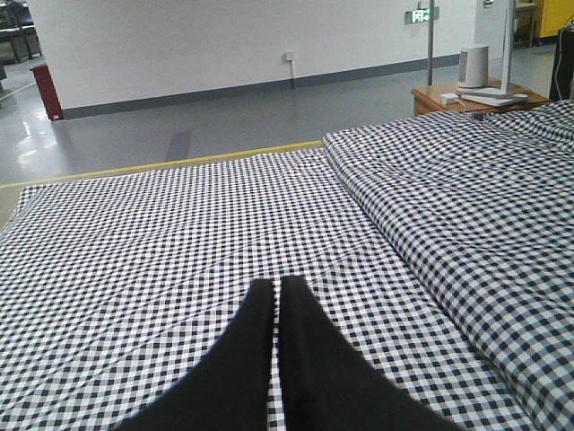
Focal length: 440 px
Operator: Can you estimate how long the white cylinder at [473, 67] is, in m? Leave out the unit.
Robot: 0.178
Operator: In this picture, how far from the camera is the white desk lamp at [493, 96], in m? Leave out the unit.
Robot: 1.794
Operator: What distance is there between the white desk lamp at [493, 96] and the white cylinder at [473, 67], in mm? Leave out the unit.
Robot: 197
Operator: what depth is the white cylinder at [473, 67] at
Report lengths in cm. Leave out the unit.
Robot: 191.8
